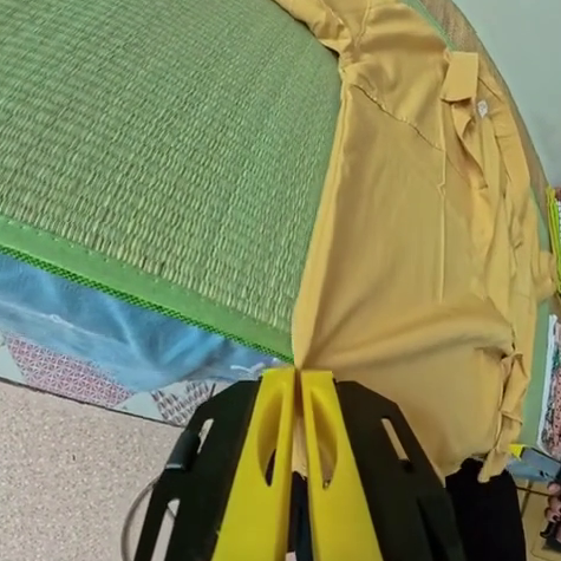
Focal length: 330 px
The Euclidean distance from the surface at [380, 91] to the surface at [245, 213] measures 20.7 centimeters.
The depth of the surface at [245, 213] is 19.4 centimeters.
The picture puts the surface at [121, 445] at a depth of 54.6 centimeters.
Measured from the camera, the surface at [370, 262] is 22.9 centimeters away.
